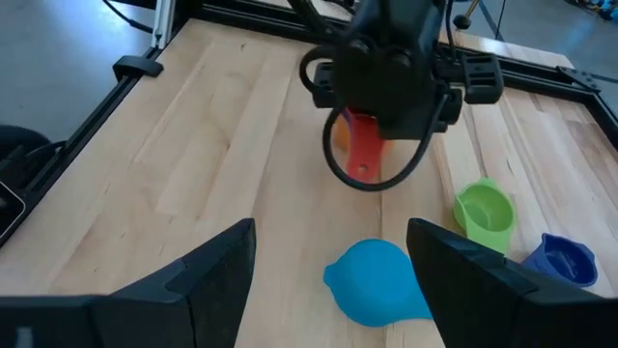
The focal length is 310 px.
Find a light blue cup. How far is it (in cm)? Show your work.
Location: (370, 279)
Endpoints: (356, 242), (387, 323)
Size in the image = √((387 − 356)² + (323 − 242)²) = 87 px
Real size ≈ 7.1 cm
Distance = focal length × real size / size in the image = 310 × 7.1 / 87 = 25.3 cm
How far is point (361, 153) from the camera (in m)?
0.325
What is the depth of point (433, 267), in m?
0.090
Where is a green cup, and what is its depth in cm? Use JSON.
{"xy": [486, 216], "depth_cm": 35.3}
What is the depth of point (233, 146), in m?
0.375
